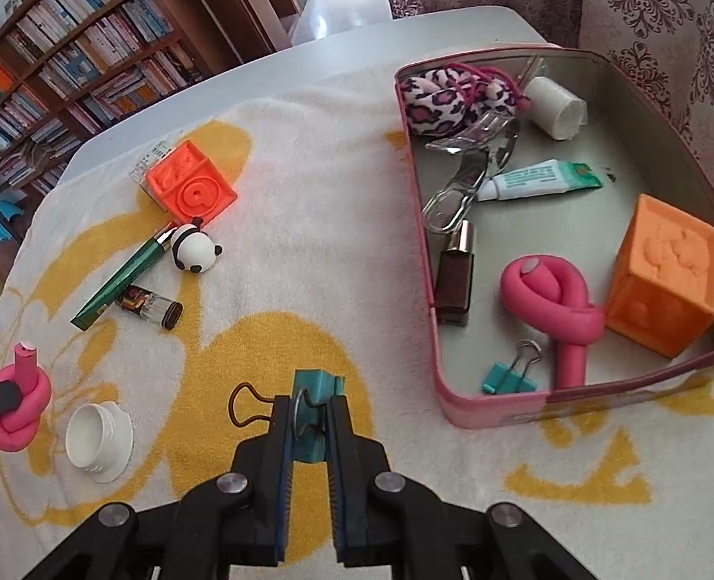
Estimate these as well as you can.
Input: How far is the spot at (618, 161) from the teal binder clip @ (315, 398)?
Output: It's about 27.2 cm.
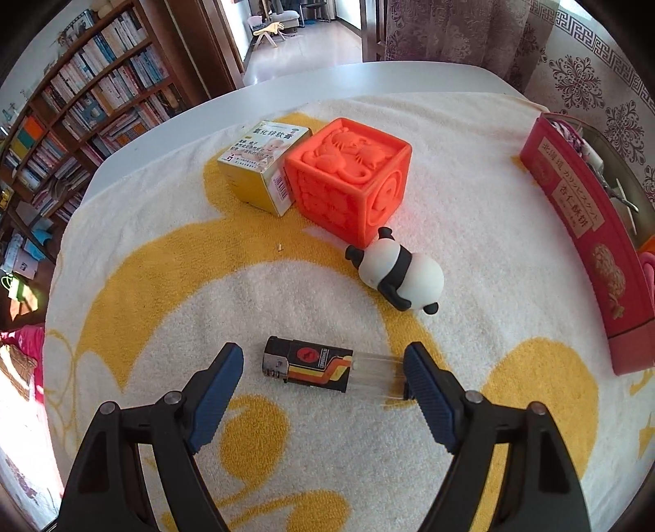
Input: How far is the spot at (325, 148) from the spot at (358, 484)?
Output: It's about 18.6 cm.
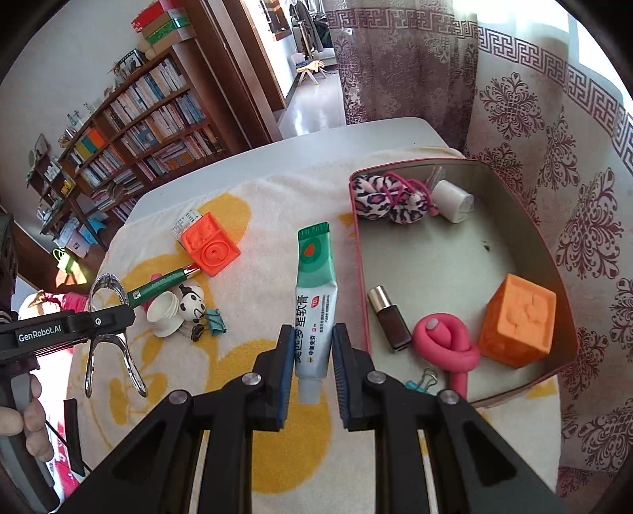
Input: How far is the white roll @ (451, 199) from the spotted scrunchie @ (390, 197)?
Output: It's about 7.0 cm.
